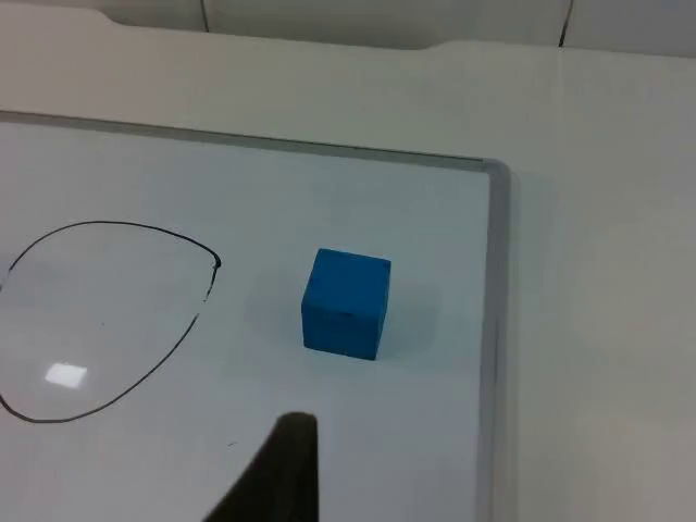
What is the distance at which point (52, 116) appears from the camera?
624 millimetres

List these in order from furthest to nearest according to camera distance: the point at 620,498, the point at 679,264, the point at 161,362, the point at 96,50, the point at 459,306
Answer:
the point at 96,50
the point at 679,264
the point at 459,306
the point at 161,362
the point at 620,498

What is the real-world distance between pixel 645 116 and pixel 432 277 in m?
0.312

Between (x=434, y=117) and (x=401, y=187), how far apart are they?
0.369ft

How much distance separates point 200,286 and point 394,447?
18.7cm

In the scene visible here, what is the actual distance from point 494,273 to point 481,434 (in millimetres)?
139

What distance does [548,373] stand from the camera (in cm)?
44.9

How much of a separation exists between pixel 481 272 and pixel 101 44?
48.7 centimetres

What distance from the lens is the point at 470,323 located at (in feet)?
1.547

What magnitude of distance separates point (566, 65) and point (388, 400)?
0.459 metres

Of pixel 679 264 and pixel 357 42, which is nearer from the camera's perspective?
pixel 679 264

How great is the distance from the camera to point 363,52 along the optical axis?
2.346 ft

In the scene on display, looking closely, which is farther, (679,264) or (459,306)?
(679,264)

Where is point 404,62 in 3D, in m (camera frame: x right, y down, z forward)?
(0.061, -0.230, 0.704)

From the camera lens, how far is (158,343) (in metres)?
0.456

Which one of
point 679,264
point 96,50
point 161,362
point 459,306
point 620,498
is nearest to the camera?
point 620,498

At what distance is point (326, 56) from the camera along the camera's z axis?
27.97 inches

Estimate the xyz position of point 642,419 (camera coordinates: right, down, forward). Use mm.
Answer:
(189, 89, 428)

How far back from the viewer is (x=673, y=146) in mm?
618

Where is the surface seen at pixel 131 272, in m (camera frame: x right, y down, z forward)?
(-0.161, -0.006, 0.498)

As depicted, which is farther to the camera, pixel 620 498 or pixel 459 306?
pixel 459 306

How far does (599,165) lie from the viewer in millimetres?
597

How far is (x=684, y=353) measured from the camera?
1.519ft
